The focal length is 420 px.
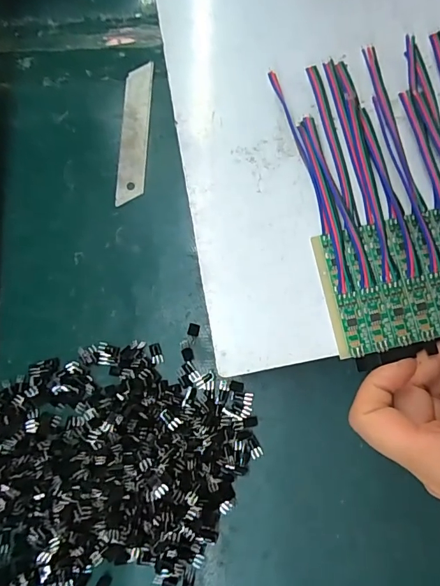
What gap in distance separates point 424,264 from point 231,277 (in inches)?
3.96

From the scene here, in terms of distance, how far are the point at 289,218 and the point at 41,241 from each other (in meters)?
0.163

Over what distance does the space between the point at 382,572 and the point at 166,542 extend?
0.115 m

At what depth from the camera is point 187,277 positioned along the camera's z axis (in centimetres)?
26.4

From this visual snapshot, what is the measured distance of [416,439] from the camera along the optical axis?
0.161 meters

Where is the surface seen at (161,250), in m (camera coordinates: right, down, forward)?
(-0.032, -0.027, 0.269)

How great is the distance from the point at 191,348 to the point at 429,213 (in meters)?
0.154

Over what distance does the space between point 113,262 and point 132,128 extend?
0.091 meters

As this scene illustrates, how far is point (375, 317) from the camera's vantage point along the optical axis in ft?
0.664

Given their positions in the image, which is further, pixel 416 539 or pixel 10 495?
pixel 10 495

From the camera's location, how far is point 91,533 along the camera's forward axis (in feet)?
0.781

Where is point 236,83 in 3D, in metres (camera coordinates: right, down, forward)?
(0.013, -0.122, 0.244)

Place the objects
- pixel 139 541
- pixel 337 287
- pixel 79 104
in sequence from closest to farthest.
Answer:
pixel 337 287
pixel 139 541
pixel 79 104

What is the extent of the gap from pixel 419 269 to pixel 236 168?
113mm

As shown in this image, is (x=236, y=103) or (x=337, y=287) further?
(x=236, y=103)

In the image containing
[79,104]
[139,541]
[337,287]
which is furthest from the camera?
[79,104]

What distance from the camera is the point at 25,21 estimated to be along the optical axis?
1.050 feet

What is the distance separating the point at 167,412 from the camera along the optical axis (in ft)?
0.797

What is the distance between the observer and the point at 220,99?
242 mm

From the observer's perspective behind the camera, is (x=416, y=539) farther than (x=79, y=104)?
No

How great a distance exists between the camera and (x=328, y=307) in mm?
209

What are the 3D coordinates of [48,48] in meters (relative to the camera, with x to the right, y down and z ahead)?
(-0.113, -0.171, 0.314)

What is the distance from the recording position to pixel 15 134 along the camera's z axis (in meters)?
0.306
